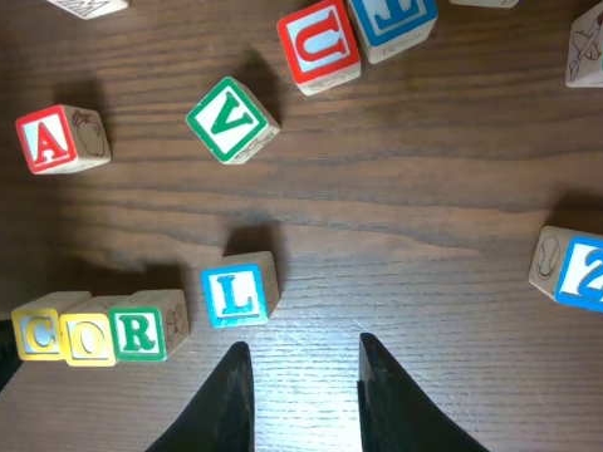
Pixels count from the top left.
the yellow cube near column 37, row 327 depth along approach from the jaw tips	10.2 cm.
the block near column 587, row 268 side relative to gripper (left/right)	Right.
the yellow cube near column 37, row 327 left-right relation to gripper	Left.
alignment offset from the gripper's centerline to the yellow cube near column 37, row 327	Left 13.9 cm, down 7.0 cm.
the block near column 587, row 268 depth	17.0 cm.
